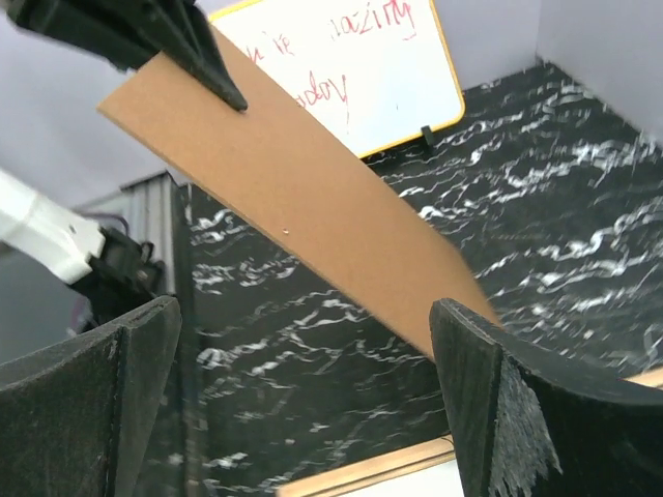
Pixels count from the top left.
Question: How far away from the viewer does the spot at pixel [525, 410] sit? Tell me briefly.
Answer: Its depth is about 3.2 inches.

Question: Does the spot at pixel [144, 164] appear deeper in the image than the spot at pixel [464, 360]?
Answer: Yes.

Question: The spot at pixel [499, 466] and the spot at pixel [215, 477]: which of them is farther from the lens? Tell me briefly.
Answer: Farther: the spot at pixel [215, 477]

